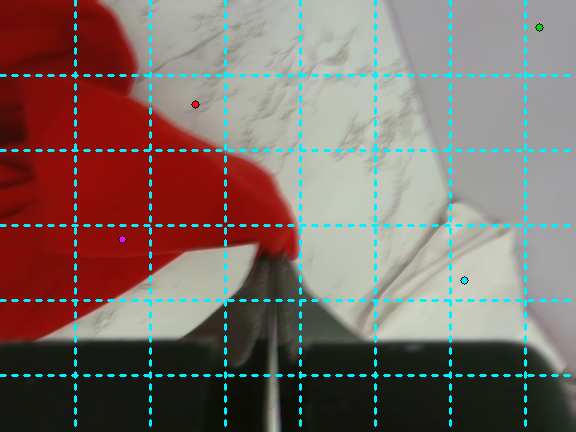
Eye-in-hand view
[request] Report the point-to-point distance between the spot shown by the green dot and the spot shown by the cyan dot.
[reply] 26.3 cm
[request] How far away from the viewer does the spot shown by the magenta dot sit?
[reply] 16.0 cm
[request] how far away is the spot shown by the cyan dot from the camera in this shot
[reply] 47.6 cm
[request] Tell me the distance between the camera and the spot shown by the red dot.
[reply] 33.1 cm
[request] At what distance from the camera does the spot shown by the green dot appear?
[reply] 34.5 cm
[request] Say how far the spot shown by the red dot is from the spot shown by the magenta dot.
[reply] 19.7 cm
